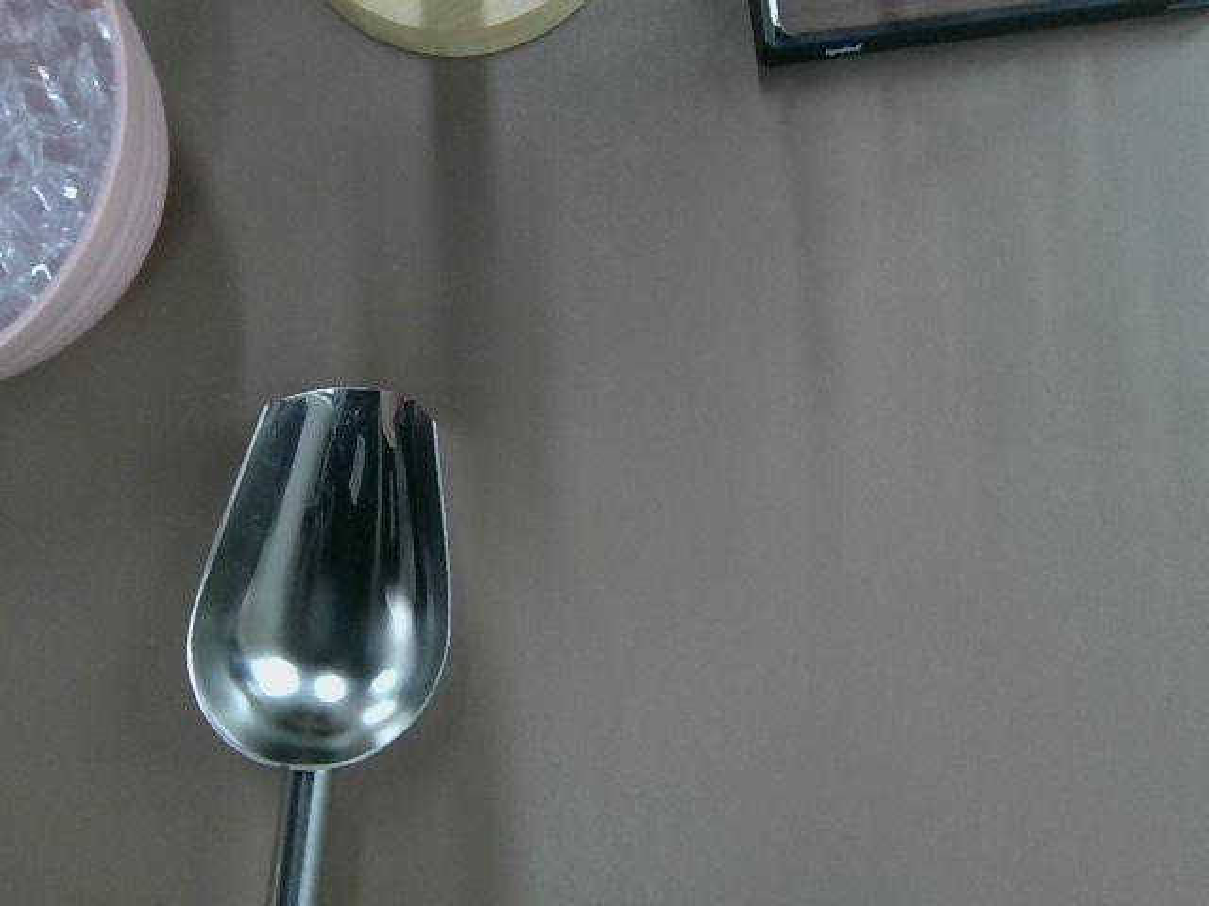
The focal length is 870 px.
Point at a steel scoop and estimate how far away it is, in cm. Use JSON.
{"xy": [322, 565], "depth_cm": 32.4}
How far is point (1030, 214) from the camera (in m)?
0.359
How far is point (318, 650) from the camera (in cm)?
31.8
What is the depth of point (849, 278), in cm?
35.9
